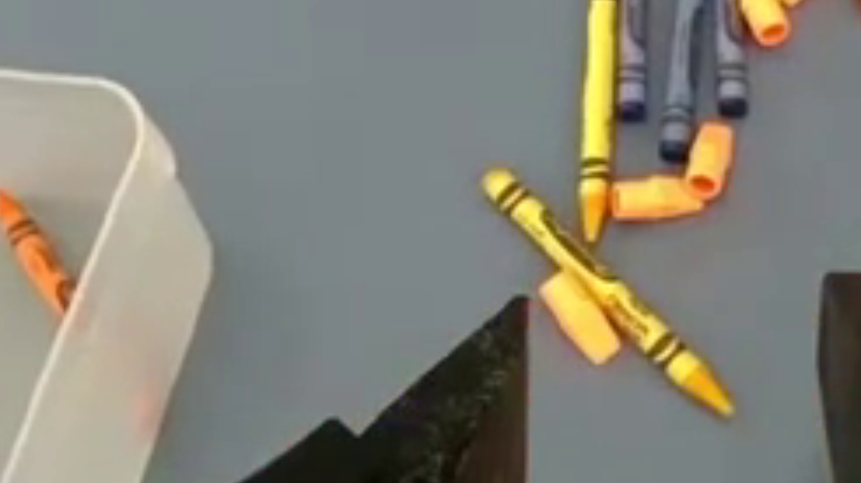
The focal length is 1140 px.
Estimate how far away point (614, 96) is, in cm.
32.9
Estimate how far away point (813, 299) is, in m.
0.296
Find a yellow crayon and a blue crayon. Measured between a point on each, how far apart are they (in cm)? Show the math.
Yellow crayon: pixel (512, 201), depth ≈ 31.5 cm
Blue crayon: pixel (729, 64), depth ≈ 32.7 cm
Gap in the image plane ≈ 7.3 cm
Depth gap = 32.7 - 31.5 = 1.2 cm
Distance = √(gap in the image plane² + depth gap²) = √(7.3² + 1.2²) = 7.4 cm
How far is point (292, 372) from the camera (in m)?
0.305
